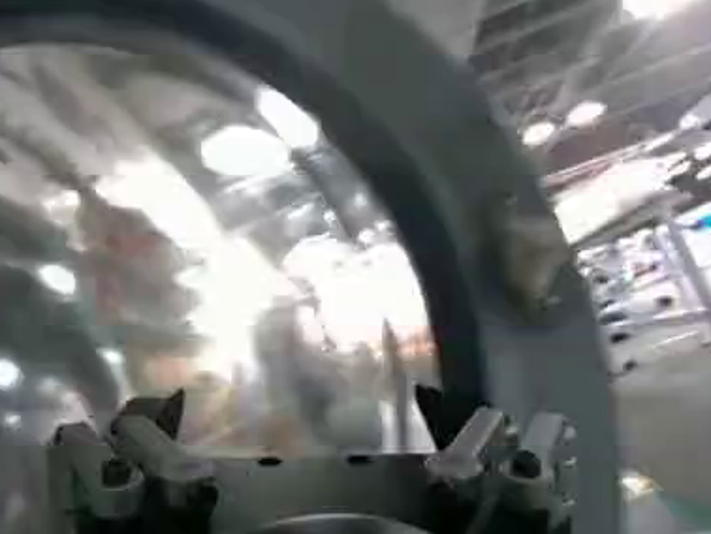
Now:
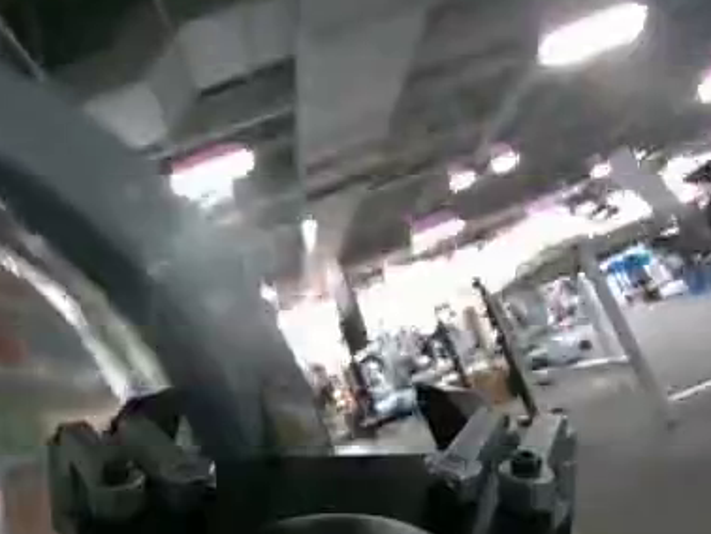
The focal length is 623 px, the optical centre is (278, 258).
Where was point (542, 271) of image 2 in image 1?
[616, 226]
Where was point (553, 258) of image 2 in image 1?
[627, 212]
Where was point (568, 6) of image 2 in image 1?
out of view
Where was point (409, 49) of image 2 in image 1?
out of view
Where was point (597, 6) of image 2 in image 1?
out of view
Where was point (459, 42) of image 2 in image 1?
out of view
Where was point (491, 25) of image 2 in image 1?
out of view
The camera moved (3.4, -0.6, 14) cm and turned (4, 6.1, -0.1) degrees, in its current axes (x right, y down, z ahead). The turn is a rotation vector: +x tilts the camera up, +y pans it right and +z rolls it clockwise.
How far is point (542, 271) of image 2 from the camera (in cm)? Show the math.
Match in image 1: (616, 226)
Lens distortion: small
Without the rotation = (616, 226) rotated by (-4, -6.1, 0.1) degrees = (534, 271)
Disparity in x = 534 − 542 = -8 px, too small to triangulate
Depth by eye ≈ 302.3 cm
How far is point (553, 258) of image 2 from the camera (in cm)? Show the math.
Match in image 1: (627, 212)
Lens distortion: small
Without the rotation = (627, 212) rotated by (-4, -6.1, 0.1) degrees = (544, 257)
Disparity in x = 544 − 553 = -9 px, too small to triangulate
Depth by eye ≈ 282.0 cm
